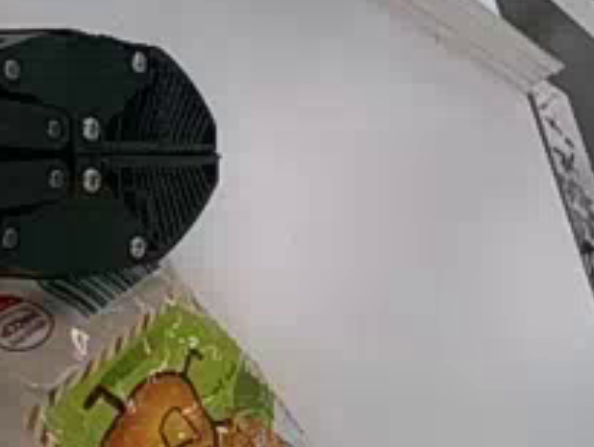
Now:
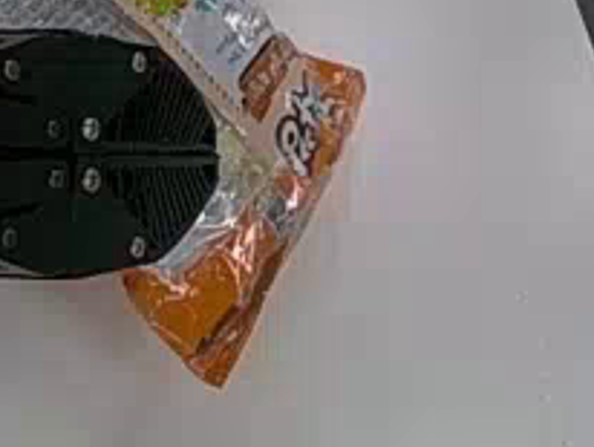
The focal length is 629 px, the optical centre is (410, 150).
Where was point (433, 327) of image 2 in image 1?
out of view
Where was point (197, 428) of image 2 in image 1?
out of view
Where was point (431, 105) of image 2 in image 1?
out of view
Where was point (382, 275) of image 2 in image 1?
out of view
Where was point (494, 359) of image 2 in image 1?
out of view
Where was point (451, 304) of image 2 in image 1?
out of view
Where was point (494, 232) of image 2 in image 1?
out of view
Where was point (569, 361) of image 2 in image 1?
out of view
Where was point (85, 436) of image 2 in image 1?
out of view
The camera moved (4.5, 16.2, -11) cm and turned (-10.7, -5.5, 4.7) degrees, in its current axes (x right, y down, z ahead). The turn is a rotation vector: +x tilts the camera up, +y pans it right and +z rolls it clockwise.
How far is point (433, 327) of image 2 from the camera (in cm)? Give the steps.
Match in image 1: out of view, so can't triangulate
Estimated depth ~ 34.2 cm
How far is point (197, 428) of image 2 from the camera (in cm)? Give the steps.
Match in image 1: out of view, so can't triangulate
Estimated depth ~ 24.1 cm
